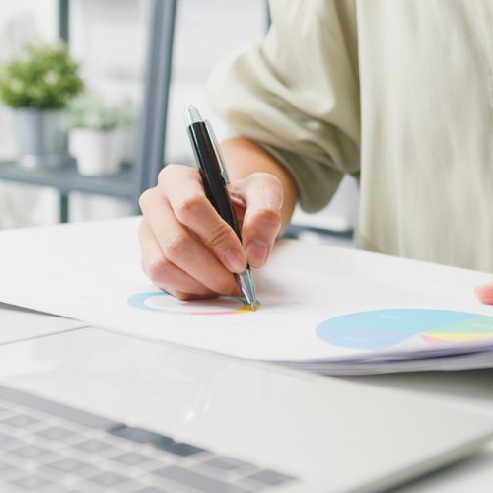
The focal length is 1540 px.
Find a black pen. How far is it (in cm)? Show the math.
Position in the image: (218, 188)
Endpoints: (191, 105), (254, 307)
Span in the image = √((254 − 191)² + (307 − 105)²) = 212 px
True span ≈ 13.0 cm
Distance from the camera = focal length × true span ÷ span in the image = 1540 × 13.0 ÷ 212 = 94.4 cm
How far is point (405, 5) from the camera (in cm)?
120.9
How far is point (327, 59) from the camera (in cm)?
129.3
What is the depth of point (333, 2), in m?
1.29
